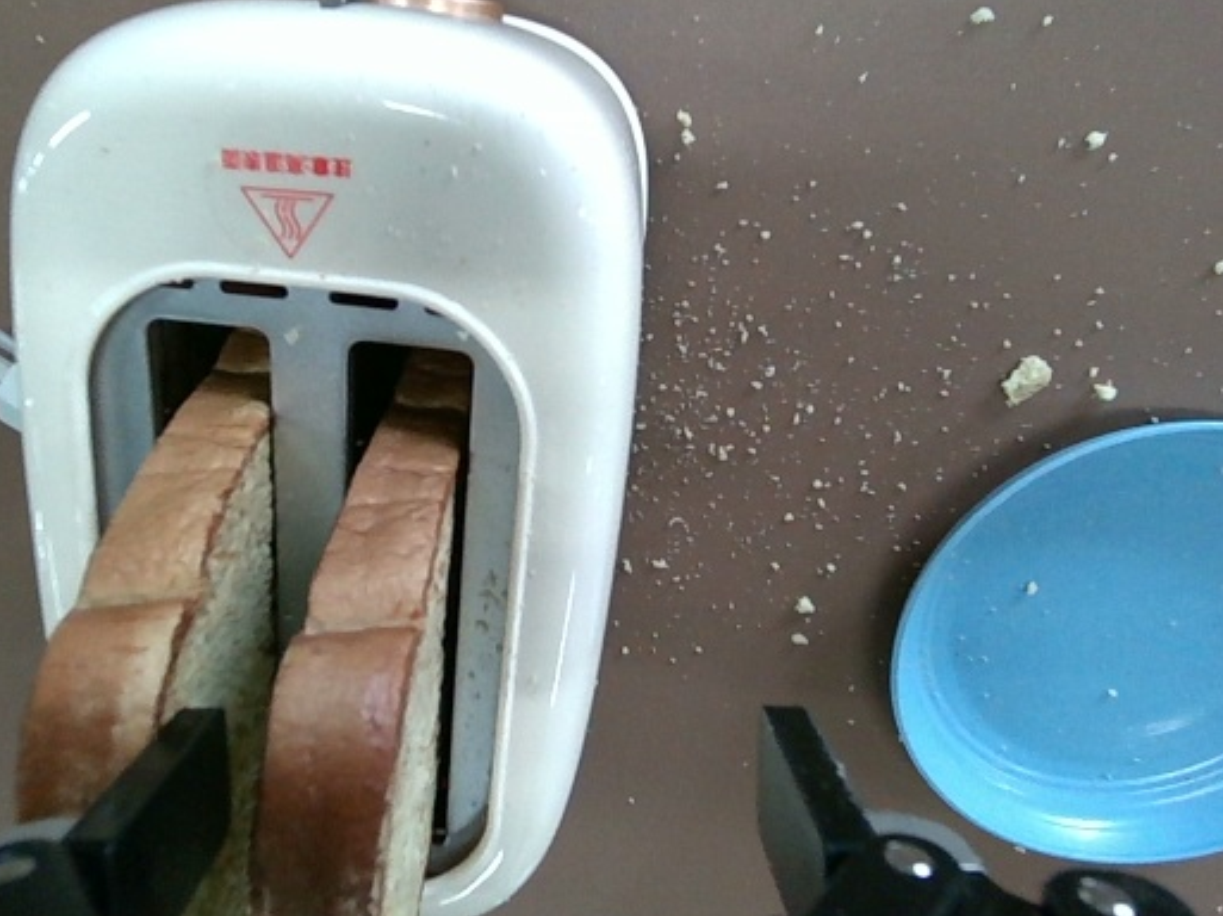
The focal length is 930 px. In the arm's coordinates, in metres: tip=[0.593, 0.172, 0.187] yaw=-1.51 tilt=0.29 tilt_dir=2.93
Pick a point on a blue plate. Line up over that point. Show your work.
Blue plate: pixel (1100, 673)
Going straight down, the gripper lands at: (516, 619)
Error right in the image ≈ 0.214 m
Error up in the image ≈ -0.130 m
Image right, in the arm's axes = (cos(yaw), sin(yaw)) = (cos(-1.51), sin(-1.51)) = (0.061, -0.998)
Image up, in the arm's axes = (-sin(yaw), cos(yaw)) = (0.998, 0.061)
Move = error right × image right + error up × image up = 0.214 × (0.061, -0.998) + (-0.130) × (0.998, 0.061) = (-0.117, -0.222) m
Goal = tip + move = (0.593, 0.172) + (-0.117, -0.222) = (0.476, -0.050) m
Distance to move = √((-0.117)² + (-0.222)²) = 0.251 m
Lined up to begin with (within 0.02 m)? 0.251 ≥ 0.02, so no
